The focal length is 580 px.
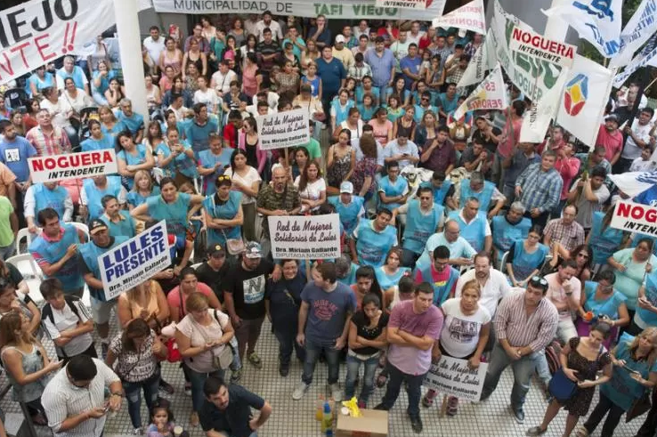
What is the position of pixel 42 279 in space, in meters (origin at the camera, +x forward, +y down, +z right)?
(6.30, 0.67, -3.11)

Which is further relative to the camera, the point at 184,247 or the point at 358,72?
the point at 358,72

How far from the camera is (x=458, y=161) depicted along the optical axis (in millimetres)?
9028

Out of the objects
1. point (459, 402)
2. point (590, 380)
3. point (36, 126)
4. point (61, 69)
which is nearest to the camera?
point (590, 380)

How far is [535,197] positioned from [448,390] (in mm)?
3245

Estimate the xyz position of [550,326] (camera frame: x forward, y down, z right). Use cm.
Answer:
(526, 99, 203)

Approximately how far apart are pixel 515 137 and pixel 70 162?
606cm

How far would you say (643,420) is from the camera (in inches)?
232

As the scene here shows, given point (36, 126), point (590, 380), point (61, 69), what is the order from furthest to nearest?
point (61, 69) > point (36, 126) > point (590, 380)

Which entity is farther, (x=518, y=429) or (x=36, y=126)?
(x=36, y=126)

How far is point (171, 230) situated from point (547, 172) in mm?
4776

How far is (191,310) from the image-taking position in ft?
15.9

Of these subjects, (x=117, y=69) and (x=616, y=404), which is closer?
(x=616, y=404)

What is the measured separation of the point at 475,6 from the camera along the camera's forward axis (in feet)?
32.3

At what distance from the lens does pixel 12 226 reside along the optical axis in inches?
259

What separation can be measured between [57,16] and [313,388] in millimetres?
4713

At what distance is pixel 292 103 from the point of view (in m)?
9.20

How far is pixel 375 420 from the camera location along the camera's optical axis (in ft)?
17.7

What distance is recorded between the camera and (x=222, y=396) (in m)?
4.38

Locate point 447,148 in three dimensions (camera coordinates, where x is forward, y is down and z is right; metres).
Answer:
(8.86, -1.07, 1.81)

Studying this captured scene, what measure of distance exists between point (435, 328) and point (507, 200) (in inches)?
154

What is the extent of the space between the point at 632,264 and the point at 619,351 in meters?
1.29

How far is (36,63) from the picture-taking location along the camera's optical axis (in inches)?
234
